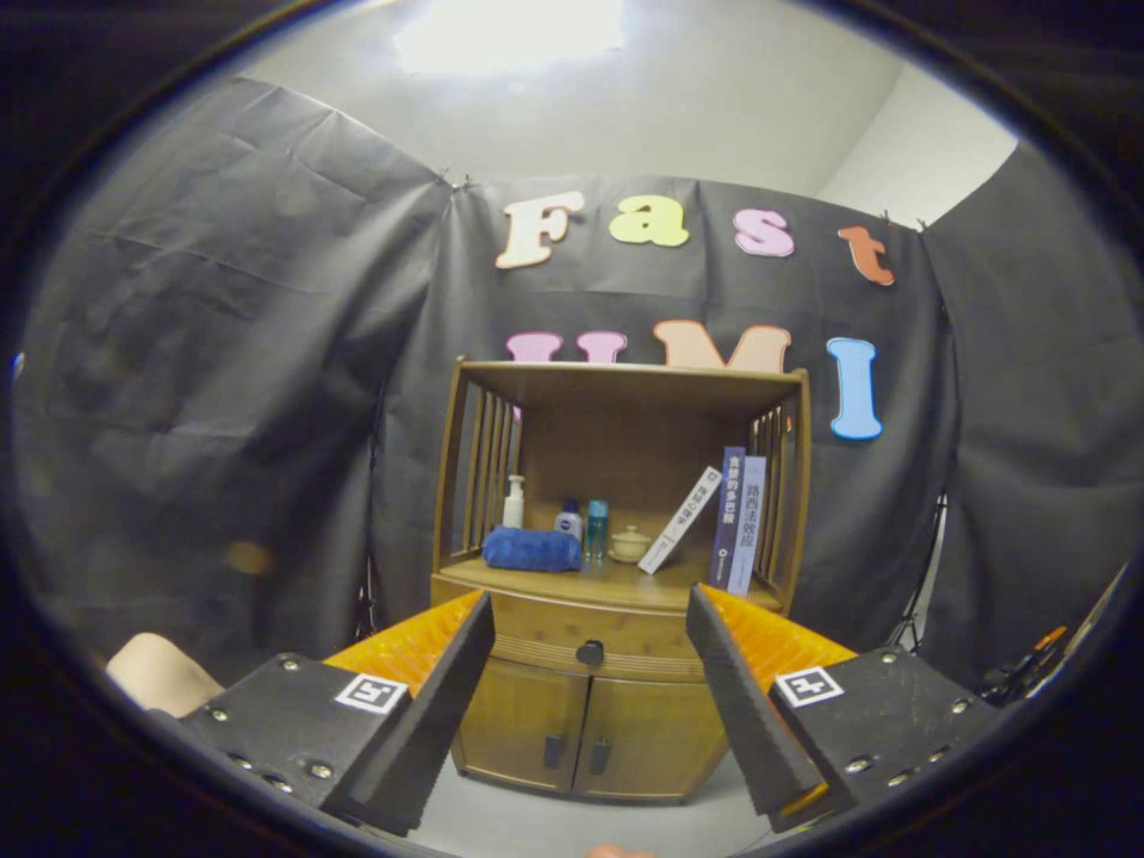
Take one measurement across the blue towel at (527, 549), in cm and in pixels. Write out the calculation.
True size ≈ 16.8 cm
Edges: (484, 546), (580, 553)
Size in the image = √((580 - 484)² + (553 - 546)²) = 96 px
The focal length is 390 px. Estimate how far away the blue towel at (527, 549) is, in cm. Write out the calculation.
Depth = focal length × true size / size in the image = 390 × 16.8 / 96 = 68.2 cm
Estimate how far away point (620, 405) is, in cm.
81.9
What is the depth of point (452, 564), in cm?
59.5
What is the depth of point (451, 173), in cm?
124.5
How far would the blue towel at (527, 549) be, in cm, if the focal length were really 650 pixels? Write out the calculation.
Depth = focal length × true size / size in the image = 650 × 16.8 / 96 = 113.8 cm
